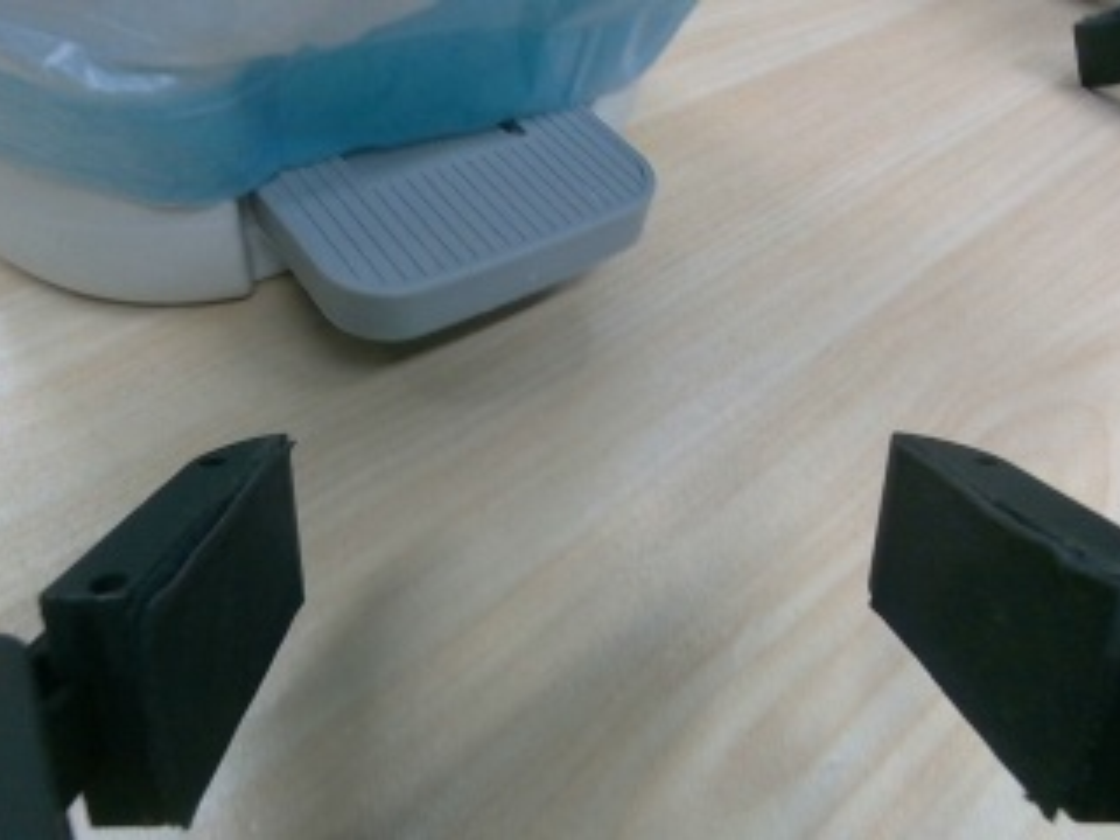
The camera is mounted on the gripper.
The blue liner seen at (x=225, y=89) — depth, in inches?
4.2 inches.
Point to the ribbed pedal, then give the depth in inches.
(x=460, y=218), 5.2 inches
